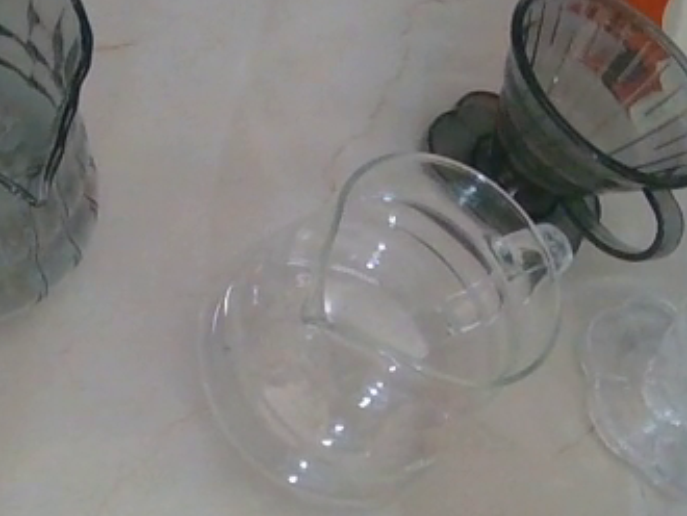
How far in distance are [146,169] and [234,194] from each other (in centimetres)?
3.8

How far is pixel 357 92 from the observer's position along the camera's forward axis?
0.40m

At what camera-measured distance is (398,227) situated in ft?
1.17

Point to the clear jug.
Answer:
(377, 321)

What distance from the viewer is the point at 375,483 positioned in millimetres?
306

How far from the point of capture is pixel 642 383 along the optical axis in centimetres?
39.4

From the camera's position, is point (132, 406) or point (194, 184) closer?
point (132, 406)

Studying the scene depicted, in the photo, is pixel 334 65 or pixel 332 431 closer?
pixel 332 431

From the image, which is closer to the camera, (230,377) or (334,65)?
(230,377)

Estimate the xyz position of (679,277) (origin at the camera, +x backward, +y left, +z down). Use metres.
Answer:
(-0.445, -0.175, 0.011)

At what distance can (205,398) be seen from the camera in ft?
0.96

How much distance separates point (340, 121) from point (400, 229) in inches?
2.59

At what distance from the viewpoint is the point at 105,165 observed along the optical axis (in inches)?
12.61

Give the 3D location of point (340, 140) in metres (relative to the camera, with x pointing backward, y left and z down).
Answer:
(-0.383, 0.002, -0.054)

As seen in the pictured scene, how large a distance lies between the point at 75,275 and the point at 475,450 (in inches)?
6.80

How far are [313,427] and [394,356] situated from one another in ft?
0.17

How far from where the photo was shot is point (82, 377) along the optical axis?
0.902 feet

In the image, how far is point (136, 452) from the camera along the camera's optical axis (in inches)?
10.68
